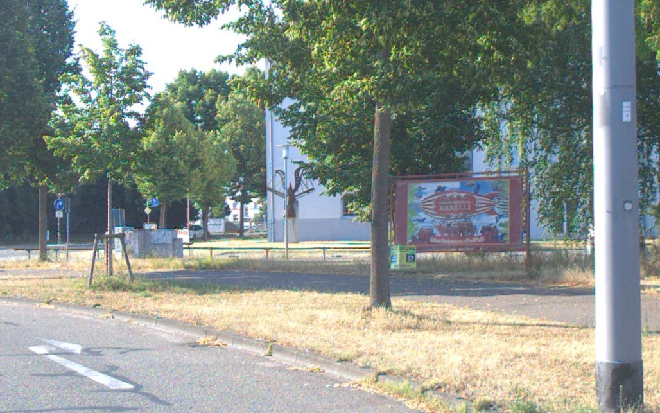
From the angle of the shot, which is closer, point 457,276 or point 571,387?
point 571,387

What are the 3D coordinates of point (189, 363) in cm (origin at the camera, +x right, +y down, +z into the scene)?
(-162, 172, 1189)

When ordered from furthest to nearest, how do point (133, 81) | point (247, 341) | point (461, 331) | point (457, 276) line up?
point (457, 276), point (133, 81), point (461, 331), point (247, 341)

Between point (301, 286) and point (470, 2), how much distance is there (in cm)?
1173

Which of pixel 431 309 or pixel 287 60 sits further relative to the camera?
pixel 431 309

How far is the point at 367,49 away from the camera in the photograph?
13390mm

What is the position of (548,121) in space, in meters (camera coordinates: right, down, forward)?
(5.88, -2.19, 28.32)

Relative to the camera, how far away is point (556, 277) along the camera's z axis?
21.9m

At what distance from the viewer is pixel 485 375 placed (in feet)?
32.0

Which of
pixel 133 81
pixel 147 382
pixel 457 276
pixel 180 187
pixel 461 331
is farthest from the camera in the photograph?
pixel 180 187

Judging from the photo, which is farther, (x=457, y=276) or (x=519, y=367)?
(x=457, y=276)

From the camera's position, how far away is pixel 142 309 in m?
18.4

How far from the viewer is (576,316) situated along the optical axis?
16176mm

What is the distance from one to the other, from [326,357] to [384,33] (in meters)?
3.85

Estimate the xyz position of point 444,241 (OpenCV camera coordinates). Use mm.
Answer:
(2949, 858, 26865)

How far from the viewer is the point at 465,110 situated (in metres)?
27.5

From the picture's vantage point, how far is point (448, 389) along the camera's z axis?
898cm

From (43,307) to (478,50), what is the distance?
417 inches

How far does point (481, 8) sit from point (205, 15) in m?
5.08

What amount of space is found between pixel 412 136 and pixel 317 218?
37150 millimetres

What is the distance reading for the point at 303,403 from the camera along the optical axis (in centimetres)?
912

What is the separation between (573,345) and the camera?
12440 mm

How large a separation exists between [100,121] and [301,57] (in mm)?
8697
